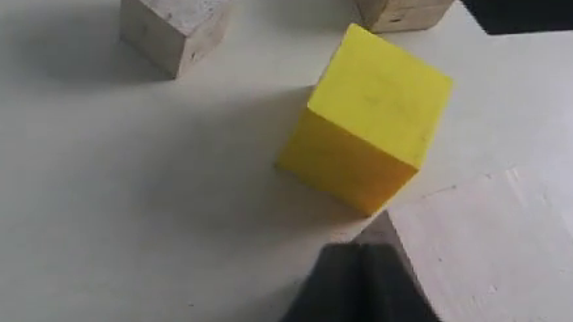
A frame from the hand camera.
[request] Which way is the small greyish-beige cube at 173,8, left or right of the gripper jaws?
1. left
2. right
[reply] 1
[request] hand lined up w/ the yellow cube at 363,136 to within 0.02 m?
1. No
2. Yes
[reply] 1
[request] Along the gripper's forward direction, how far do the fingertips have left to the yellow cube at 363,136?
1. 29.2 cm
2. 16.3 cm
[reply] 2
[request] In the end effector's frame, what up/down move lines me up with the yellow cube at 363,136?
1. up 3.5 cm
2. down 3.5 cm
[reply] 2
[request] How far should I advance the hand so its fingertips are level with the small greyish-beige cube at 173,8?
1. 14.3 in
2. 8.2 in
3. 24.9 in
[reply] 2
